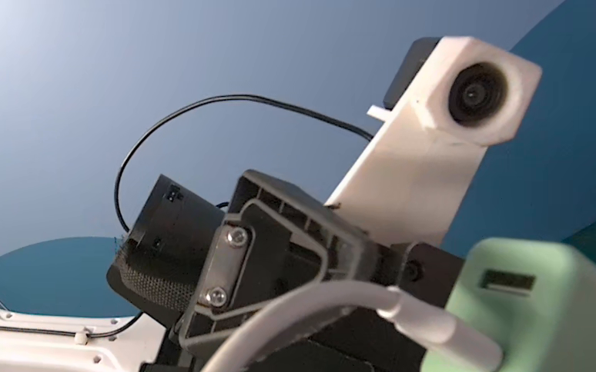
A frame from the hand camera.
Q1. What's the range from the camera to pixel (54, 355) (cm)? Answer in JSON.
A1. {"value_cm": 32.4}

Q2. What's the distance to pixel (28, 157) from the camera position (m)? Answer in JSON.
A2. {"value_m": 0.617}

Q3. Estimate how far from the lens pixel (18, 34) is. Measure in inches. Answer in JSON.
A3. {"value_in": 22.3}

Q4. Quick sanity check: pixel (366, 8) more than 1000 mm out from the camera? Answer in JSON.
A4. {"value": false}

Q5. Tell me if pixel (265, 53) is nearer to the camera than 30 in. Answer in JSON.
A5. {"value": true}

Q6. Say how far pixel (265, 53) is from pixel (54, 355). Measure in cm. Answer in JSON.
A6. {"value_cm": 41.0}

